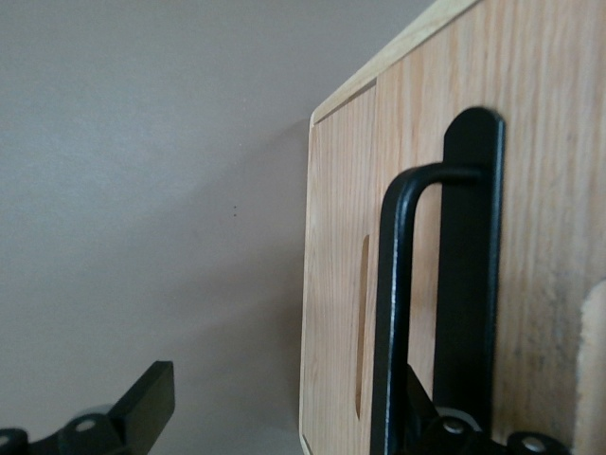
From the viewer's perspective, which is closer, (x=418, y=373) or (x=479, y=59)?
(x=479, y=59)

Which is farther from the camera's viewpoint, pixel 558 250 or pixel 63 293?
pixel 63 293

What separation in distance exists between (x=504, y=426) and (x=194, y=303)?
0.935 feet

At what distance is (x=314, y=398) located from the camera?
1.078 ft

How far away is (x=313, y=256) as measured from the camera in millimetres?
335

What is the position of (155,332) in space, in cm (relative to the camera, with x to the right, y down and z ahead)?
(-13.8, 9.2, 33.8)

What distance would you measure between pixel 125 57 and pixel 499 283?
0.337m

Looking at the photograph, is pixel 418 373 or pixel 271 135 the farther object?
pixel 271 135

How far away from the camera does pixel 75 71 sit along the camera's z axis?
11.97 inches

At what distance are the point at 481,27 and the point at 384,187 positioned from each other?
0.277 feet

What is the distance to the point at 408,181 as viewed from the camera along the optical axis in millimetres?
116

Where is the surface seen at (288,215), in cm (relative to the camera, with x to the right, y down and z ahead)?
(-1.7, -1.7, 36.4)

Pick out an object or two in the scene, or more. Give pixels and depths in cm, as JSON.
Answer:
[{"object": "handle", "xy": [397, 312], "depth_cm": 11.5}]

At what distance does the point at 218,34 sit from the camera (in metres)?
0.332

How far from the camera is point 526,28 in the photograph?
109 millimetres

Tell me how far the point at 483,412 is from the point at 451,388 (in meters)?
0.015

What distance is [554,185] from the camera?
10.1cm

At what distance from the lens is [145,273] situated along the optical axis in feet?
1.088
